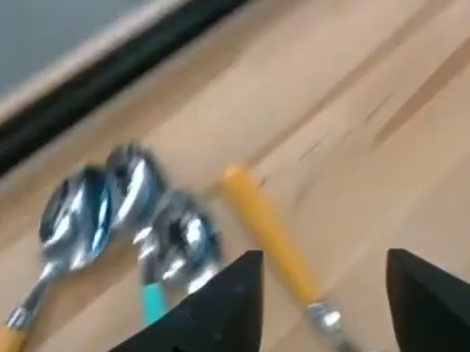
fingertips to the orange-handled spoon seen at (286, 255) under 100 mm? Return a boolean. False
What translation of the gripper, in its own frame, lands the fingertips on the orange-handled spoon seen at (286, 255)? 13 mm left, 68 mm down, 137 mm forward
